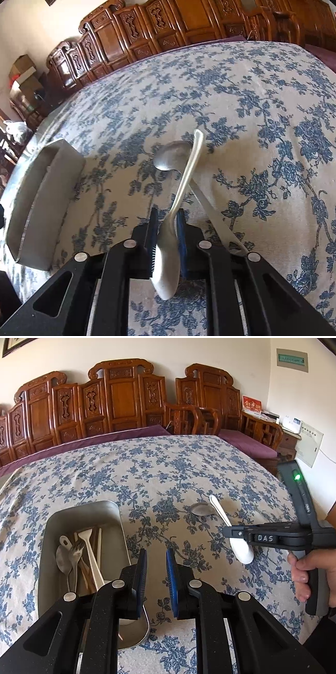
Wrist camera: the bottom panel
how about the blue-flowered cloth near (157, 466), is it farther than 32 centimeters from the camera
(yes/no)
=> yes
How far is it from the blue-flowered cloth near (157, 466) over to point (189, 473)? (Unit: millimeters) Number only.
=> 92
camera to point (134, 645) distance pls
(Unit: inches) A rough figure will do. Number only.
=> 4
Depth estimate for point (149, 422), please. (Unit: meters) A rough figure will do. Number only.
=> 1.17
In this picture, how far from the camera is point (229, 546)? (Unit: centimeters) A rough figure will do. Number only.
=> 25
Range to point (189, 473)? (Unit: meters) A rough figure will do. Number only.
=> 0.41
